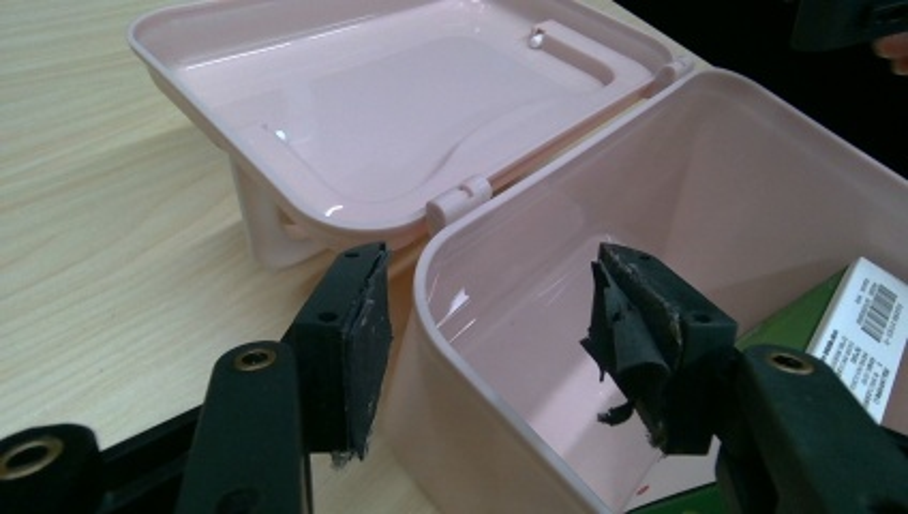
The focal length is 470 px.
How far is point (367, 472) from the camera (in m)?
0.205
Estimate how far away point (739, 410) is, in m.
0.070
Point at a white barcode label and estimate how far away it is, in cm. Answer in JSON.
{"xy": [872, 322], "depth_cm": 19.1}
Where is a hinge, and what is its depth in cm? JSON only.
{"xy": [461, 198], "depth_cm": 13.4}
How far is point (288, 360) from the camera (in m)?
0.069
